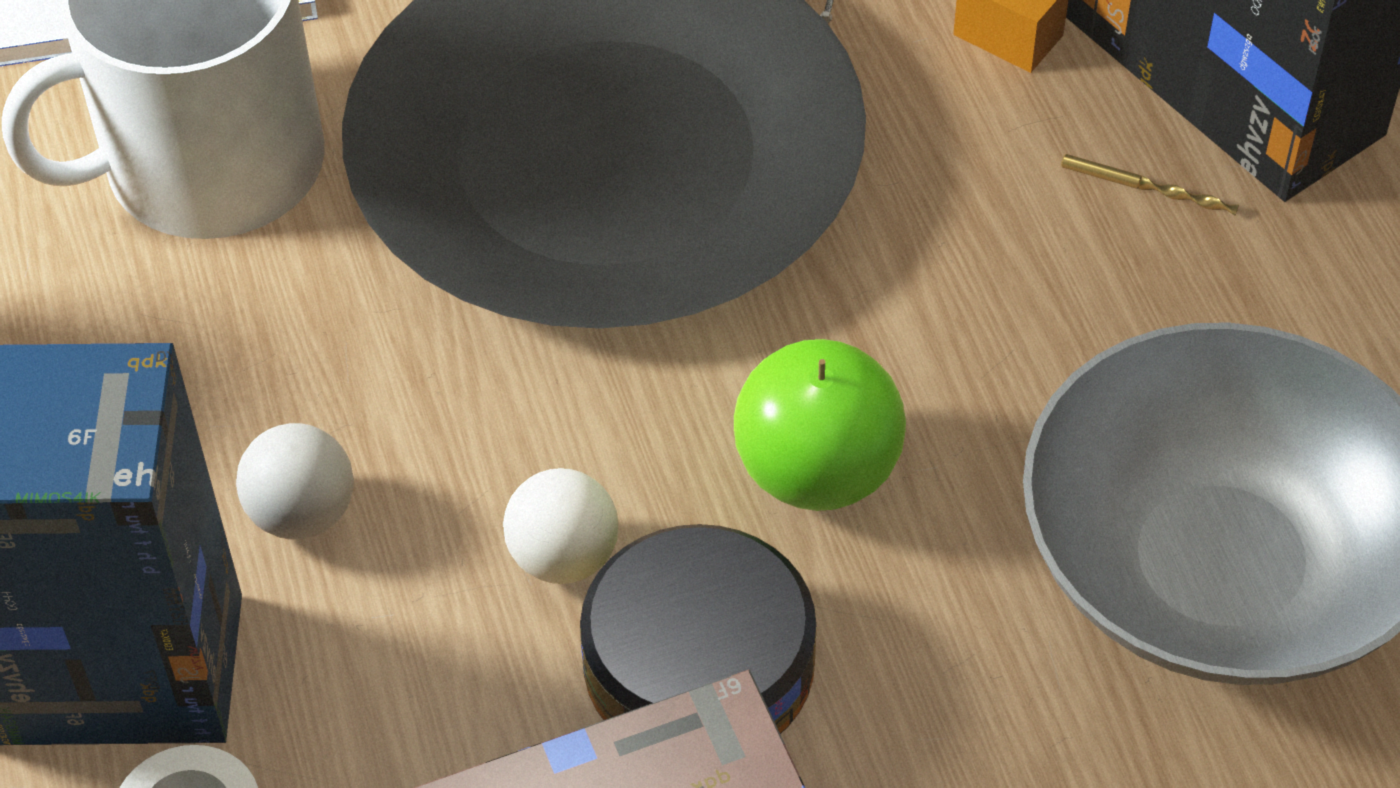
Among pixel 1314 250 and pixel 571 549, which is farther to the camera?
pixel 1314 250

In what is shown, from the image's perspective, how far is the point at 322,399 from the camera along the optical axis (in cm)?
109.2

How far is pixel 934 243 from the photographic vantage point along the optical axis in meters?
1.135

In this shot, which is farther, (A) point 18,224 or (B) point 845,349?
(A) point 18,224

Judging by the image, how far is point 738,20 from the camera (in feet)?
3.911

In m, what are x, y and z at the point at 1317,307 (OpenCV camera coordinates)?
(0.249, -0.035, 1.113)

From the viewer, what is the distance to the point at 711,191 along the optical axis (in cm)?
114.8

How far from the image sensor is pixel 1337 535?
3.415 ft

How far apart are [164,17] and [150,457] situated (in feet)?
1.078

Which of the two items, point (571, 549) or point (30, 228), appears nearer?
point (571, 549)

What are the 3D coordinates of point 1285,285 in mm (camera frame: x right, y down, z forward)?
(237, -44, 1120)

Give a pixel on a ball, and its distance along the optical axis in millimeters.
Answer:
(295, 481), 1021 millimeters

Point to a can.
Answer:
(697, 621)

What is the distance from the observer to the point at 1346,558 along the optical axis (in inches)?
40.70

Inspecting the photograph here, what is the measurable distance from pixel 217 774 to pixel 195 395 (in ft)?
0.599

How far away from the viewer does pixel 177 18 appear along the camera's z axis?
1159mm

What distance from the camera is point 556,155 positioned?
3.807 ft

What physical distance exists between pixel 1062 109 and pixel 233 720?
0.438 meters

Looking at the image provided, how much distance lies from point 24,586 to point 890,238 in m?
0.396
